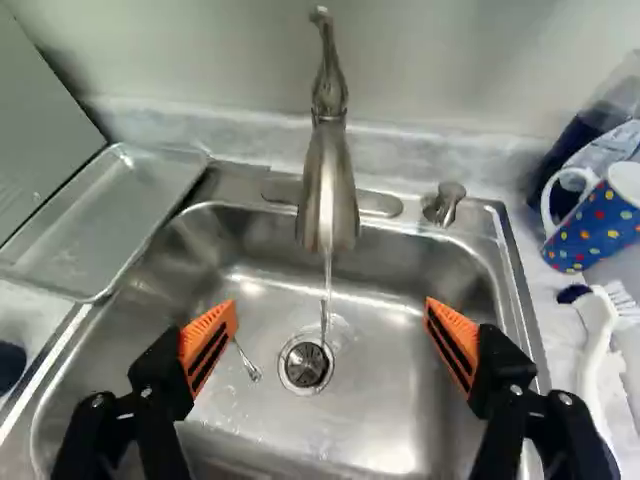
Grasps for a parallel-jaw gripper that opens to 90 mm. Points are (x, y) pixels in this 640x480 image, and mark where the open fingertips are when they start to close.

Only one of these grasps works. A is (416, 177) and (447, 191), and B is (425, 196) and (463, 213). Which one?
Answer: B

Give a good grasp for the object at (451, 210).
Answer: [[426, 200], [464, 207]]

